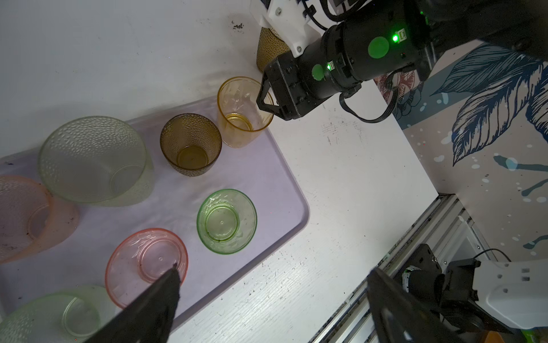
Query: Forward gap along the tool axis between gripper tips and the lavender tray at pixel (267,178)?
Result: Roughly 248 millimetres.
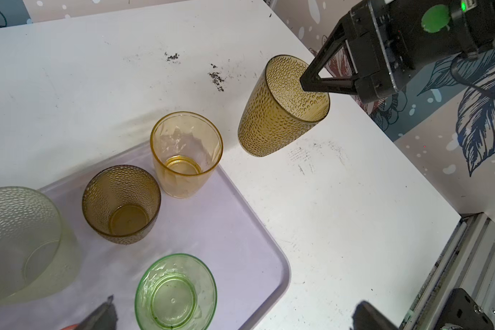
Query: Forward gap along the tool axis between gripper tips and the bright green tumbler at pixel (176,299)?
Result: Roughly 135 millimetres.
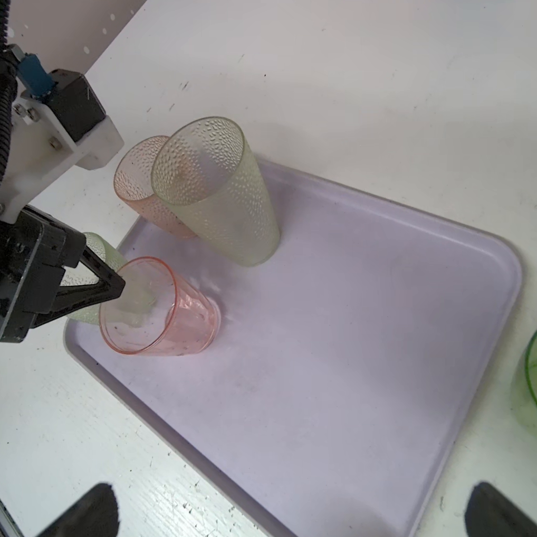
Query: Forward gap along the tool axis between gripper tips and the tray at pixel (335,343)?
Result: Roughly 191 millimetres.
